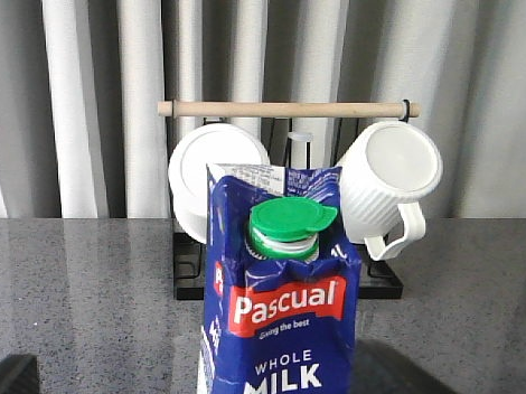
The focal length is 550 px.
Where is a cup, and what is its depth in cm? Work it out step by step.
Position in the image: (392, 167)
Edge pixels: (387, 121), (396, 255)
Span in pixels = sqrt((396 - 387)^2 + (255 - 121)^2) = 134 px
Actual span ≈ 11.6 cm
Depth = focal length * actual span / span in pixels = 550 * 11.6 / 134 = 47.6 cm
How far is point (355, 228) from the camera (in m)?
0.503
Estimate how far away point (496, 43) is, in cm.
65.2
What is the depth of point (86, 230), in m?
0.672
